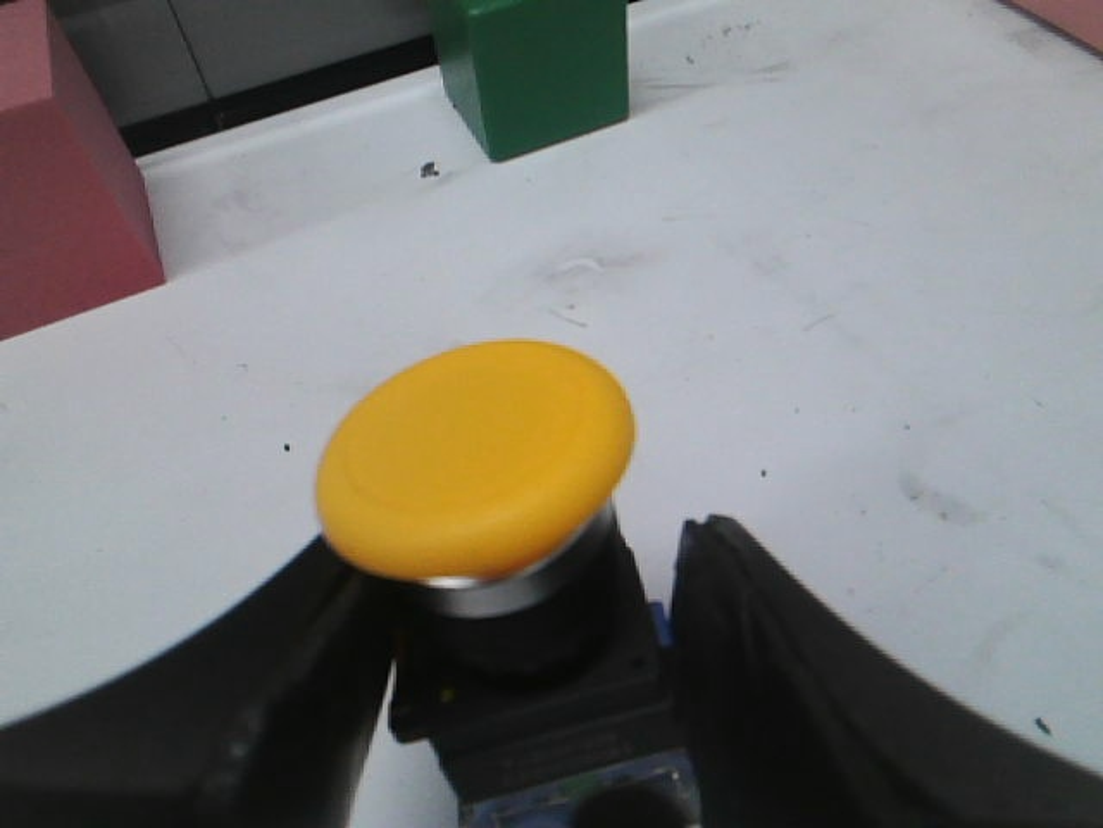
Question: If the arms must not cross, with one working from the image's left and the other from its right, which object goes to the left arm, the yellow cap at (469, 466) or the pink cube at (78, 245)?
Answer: the pink cube

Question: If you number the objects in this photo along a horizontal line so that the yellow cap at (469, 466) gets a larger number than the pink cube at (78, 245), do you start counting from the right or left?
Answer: left

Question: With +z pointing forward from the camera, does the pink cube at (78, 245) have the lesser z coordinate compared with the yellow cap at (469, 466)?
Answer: no

